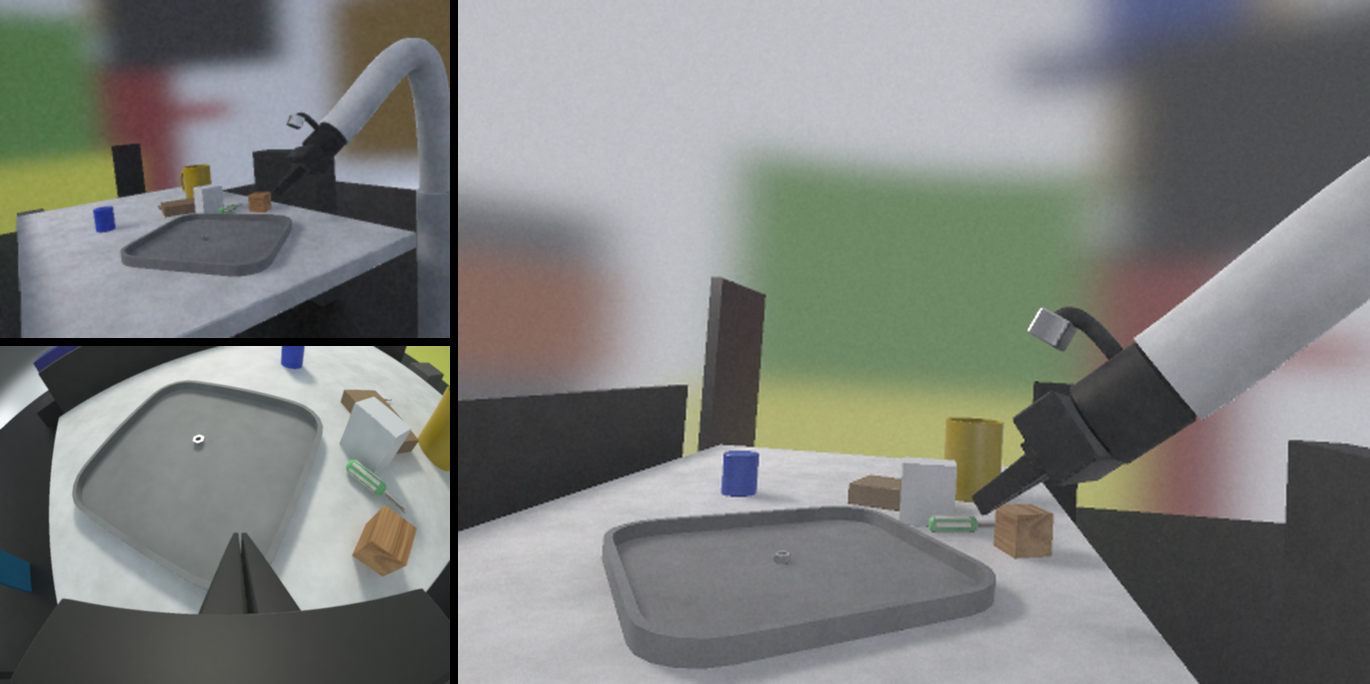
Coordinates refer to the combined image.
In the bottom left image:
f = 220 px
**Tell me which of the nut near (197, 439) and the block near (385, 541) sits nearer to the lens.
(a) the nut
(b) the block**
(b) the block

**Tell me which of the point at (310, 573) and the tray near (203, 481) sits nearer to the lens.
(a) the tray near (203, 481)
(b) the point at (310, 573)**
(b) the point at (310, 573)

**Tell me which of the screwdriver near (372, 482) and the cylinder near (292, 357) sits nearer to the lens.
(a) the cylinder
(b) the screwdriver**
(b) the screwdriver

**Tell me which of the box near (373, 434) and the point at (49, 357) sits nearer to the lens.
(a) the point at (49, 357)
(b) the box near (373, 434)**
(b) the box near (373, 434)

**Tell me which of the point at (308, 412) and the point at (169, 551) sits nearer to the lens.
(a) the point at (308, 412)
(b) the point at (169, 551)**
(b) the point at (169, 551)

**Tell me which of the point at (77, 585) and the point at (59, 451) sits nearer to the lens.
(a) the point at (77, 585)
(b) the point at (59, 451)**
(a) the point at (77, 585)

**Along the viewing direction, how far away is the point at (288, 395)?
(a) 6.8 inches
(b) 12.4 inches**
(b) 12.4 inches

